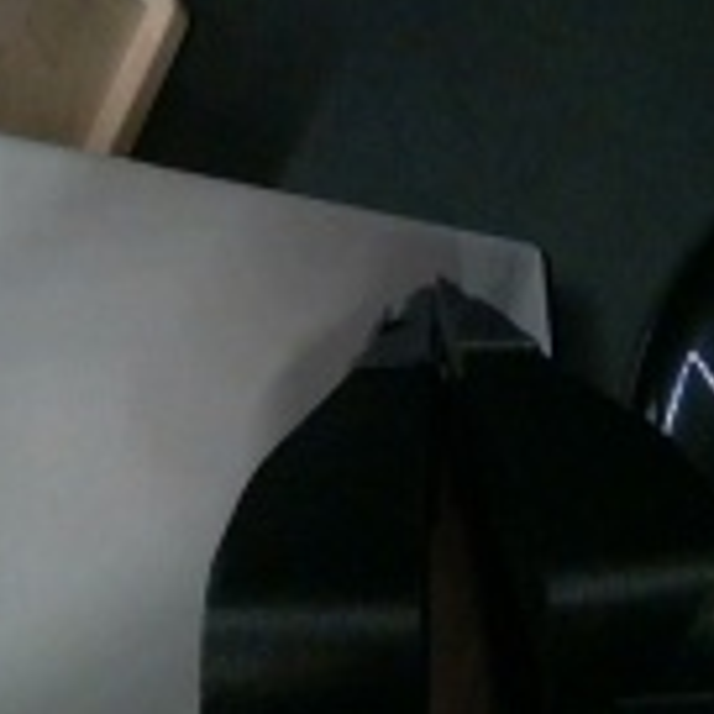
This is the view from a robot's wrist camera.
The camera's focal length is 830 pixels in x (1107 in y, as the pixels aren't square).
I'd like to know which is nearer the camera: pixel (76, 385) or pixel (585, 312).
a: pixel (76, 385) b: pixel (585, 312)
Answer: a
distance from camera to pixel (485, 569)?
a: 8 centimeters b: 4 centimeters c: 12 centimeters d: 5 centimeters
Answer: c
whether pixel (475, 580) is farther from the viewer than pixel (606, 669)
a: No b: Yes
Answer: b
